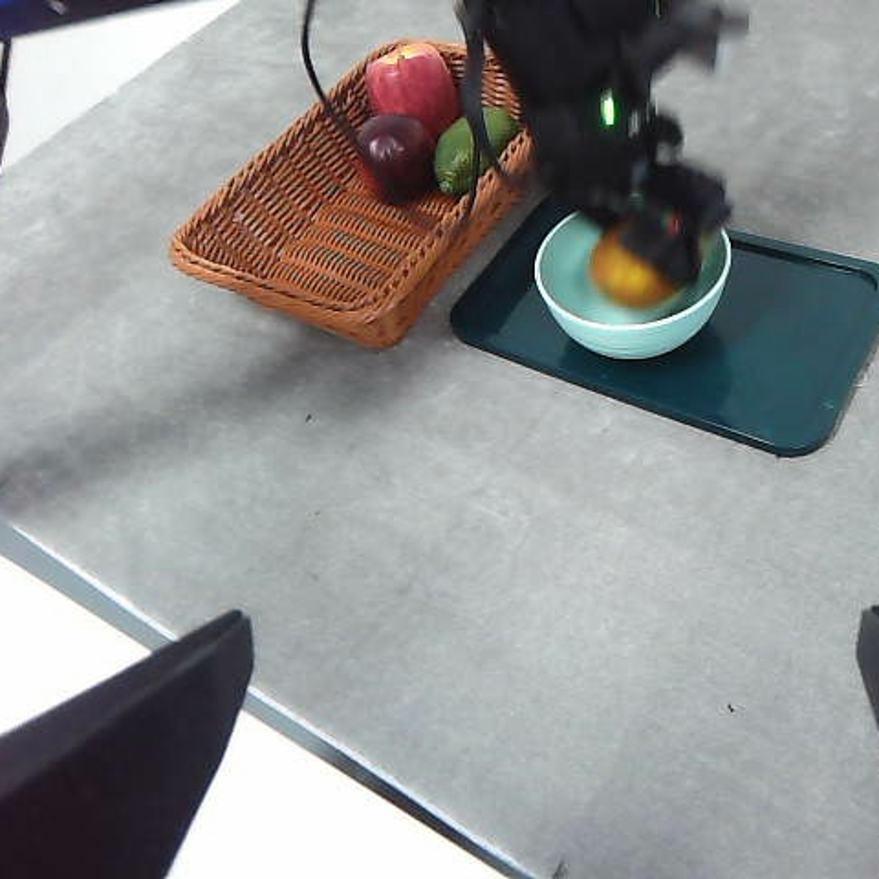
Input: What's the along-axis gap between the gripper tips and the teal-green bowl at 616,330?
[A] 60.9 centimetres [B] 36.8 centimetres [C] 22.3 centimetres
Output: B
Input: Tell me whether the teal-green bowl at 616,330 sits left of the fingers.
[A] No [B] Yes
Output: A
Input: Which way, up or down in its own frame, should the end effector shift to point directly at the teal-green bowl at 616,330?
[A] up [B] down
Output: B
